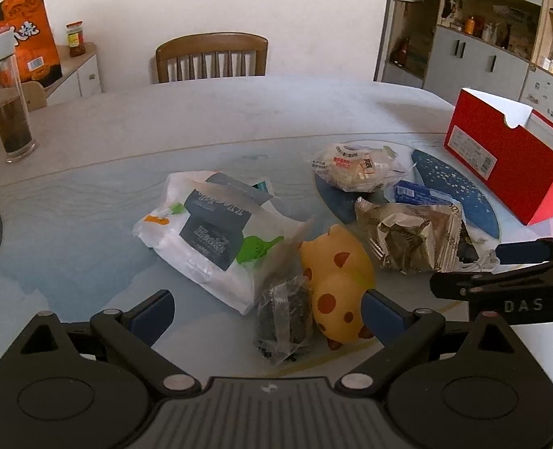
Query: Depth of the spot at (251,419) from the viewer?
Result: It's about 5.0 centimeters away.
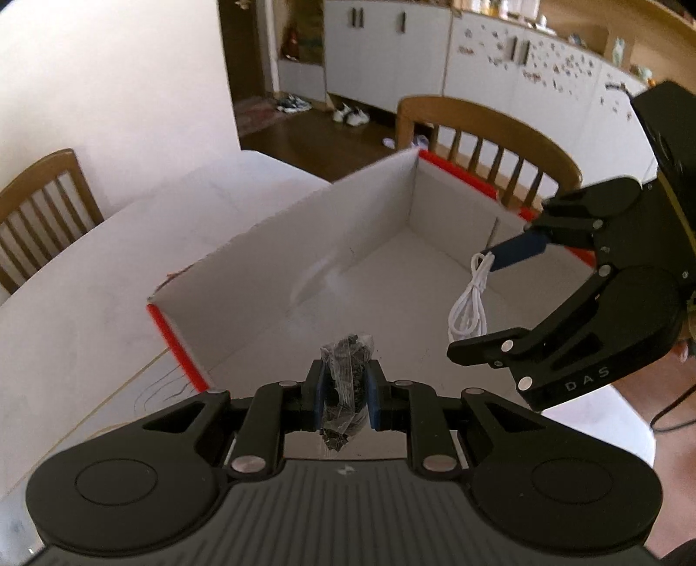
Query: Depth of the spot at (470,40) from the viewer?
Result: It's about 122.9 centimeters away.
